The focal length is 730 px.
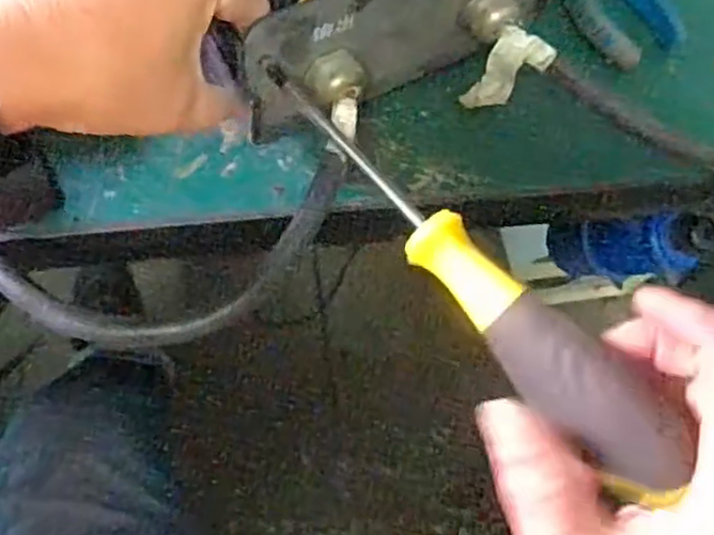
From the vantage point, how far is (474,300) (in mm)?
258

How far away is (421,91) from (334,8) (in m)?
0.101

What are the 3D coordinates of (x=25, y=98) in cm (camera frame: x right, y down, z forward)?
(-10.3, -5.2, 21.2)

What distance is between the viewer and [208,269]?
0.384 m

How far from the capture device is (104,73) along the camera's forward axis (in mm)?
224

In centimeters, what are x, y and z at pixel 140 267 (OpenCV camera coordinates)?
(-11.2, -0.2, 37.2)

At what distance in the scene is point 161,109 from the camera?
243mm

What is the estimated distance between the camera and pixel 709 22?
1.411ft

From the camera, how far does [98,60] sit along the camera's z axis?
0.222 meters

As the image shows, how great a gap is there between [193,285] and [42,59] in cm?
18.5

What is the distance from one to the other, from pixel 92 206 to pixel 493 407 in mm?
218

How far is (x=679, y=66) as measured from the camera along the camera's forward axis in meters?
0.415

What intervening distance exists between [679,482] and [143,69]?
0.205 metres

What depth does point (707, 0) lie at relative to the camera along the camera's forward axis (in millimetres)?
435

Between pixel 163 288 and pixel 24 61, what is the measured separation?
18.4 cm

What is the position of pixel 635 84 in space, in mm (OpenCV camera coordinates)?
(156, -105, 412)

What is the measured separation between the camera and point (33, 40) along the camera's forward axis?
208 millimetres
